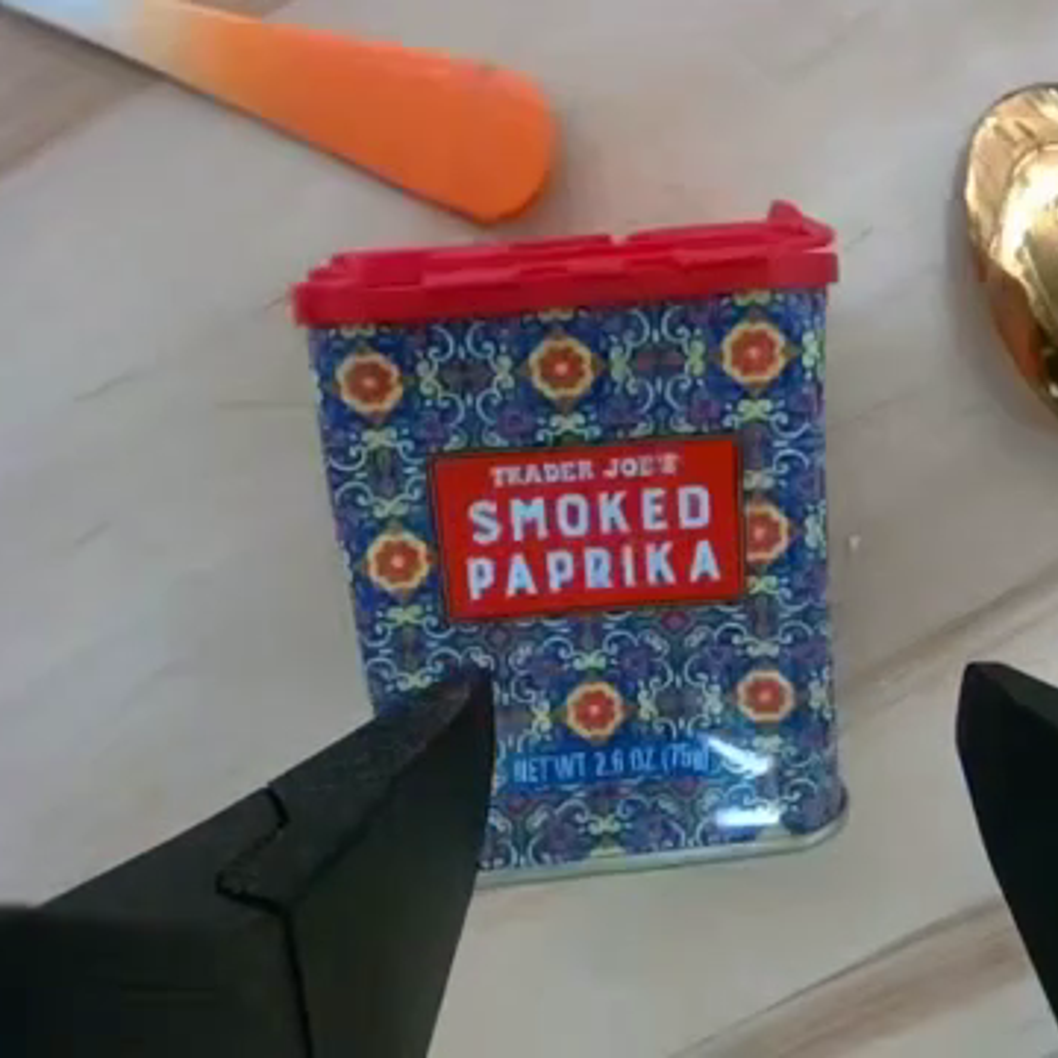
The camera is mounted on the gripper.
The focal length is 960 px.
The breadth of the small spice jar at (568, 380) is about 5.8cm.
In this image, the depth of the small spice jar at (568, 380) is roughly 10.9cm.
